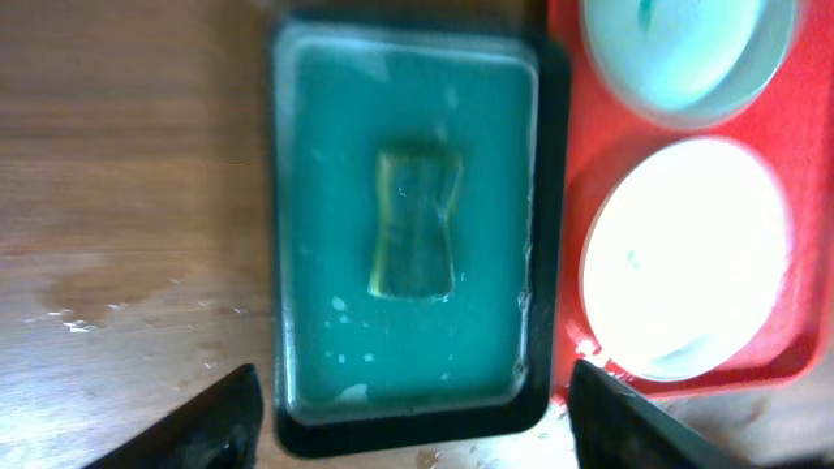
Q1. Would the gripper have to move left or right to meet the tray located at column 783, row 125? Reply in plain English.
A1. The lateral correction needed for the tray located at column 783, row 125 is to the right.

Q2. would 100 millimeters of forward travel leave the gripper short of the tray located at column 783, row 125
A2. yes

